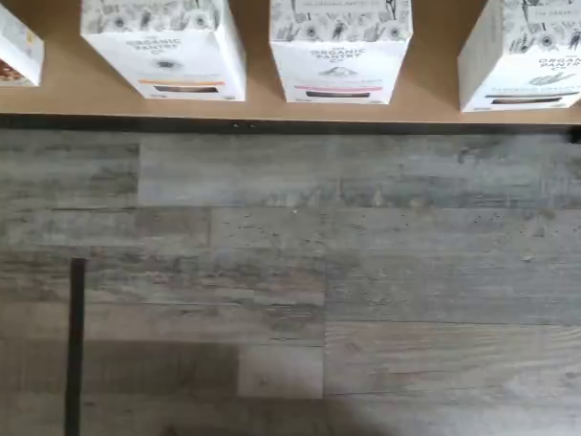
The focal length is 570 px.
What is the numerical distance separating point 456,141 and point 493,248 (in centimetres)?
14.2

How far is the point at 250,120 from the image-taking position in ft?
2.269

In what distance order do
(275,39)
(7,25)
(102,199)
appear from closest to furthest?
(275,39)
(7,25)
(102,199)

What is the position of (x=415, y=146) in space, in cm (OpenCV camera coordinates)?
(15.9, -9.1, 73.5)

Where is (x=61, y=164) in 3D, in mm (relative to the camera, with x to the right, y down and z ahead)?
(-300, -69, 765)

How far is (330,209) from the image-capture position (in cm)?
73.2

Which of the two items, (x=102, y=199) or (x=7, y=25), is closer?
(x=7, y=25)

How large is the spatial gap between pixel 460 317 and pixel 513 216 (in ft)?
0.467

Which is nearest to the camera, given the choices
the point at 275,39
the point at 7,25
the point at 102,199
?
the point at 275,39

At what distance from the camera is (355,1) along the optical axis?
494 millimetres

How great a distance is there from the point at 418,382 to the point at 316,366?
4.88 inches

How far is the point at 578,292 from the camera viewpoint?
2.287 feet

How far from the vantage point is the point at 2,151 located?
77.2 centimetres

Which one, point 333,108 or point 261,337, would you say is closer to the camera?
point 333,108

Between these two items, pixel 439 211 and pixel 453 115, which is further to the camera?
pixel 439 211

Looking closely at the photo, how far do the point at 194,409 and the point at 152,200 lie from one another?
269 mm

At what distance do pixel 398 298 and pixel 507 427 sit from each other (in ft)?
0.646

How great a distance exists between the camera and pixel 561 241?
70.6cm

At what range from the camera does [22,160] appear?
769mm

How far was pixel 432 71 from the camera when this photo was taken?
670 millimetres

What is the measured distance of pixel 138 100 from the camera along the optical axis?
2.269ft

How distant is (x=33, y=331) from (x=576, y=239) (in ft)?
2.257

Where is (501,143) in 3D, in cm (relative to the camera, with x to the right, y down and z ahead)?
(26.6, -9.3, 72.7)
